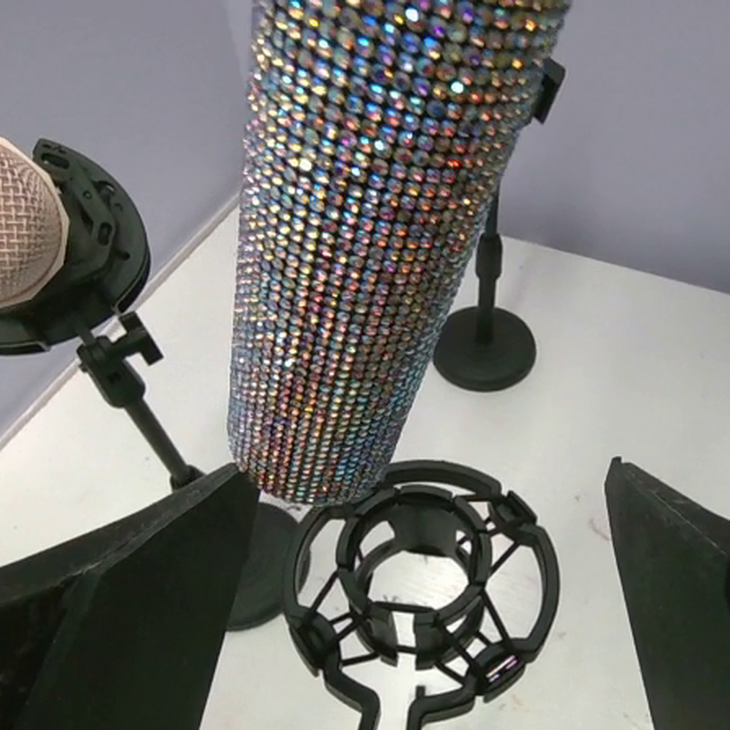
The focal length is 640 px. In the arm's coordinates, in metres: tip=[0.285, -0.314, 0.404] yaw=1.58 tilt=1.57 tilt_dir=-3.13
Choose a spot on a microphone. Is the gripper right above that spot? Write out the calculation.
Microphone: pixel (2, 220)
Where the gripper would land: (439, 602)
Gap right in the picture ~ -0.111 m
Gap up in the picture ~ 0.060 m
Picture right, in the arm's axes = (cos(yaw), sin(yaw)) = (cos(1.58), sin(1.58)) = (-0.009, 1.000)
Picture up, in the arm's axes = (-sin(yaw), cos(yaw)) = (-1.000, -0.009)
Move = gap right * picture right + gap up * picture up = -0.111 * (-0.009, 1.000) + 0.060 * (-1.000, -0.009) = (-0.059, -0.112) m
New position = tip + move = (0.285, -0.314) + (-0.059, -0.112) = (0.226, -0.426) m
Distance to move = sqrt((-0.059)**2 + (-0.112)**2) = 0.127 m
Lined up (within 0.02 m)? 0.127 >= 0.02, so no
